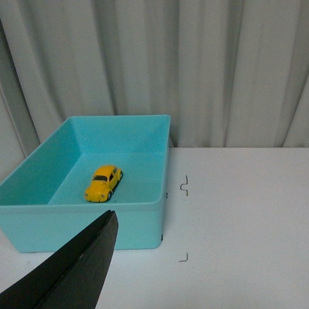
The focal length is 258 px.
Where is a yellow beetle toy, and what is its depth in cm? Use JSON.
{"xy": [103, 182], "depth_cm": 47.3}
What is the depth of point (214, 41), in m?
0.52
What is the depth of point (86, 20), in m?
0.49
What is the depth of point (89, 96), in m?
0.57
